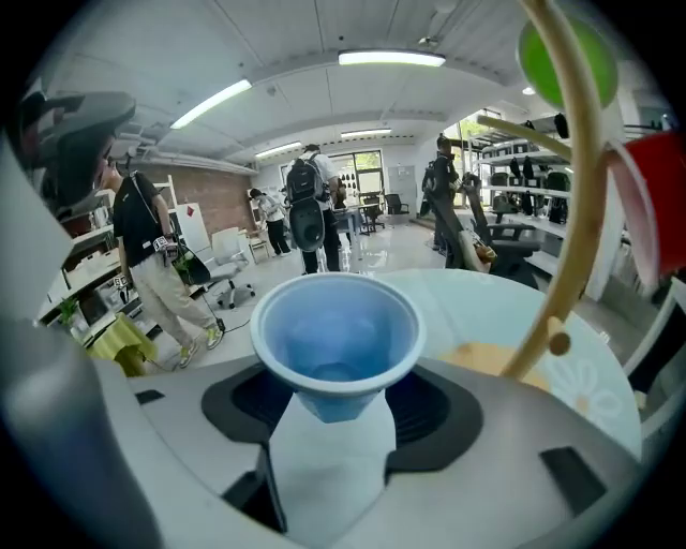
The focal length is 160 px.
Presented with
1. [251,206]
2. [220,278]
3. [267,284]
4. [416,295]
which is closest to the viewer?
[416,295]

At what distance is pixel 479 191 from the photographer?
3.624ft

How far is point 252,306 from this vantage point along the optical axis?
70.63 inches

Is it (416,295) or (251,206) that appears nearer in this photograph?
(416,295)

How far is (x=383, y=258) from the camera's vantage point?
259.7cm

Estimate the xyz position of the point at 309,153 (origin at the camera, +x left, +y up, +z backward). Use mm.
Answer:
(329, 1209, -1433)

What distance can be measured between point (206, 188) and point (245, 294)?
319.3 cm

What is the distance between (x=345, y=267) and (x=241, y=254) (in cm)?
142.3

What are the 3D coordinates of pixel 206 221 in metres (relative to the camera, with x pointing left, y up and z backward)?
(3.178, 1.191, -3.088)

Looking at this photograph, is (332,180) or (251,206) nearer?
(332,180)

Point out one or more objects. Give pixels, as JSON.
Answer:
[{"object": "cup", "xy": [334, 342]}]

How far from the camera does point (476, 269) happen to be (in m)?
0.804

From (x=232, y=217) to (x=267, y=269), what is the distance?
2.544 metres

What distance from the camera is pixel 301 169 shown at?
1.316 m

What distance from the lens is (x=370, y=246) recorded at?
334.1 cm

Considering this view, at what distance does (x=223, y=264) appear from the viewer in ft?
6.508

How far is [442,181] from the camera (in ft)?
2.796

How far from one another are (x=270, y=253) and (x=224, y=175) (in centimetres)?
275.3
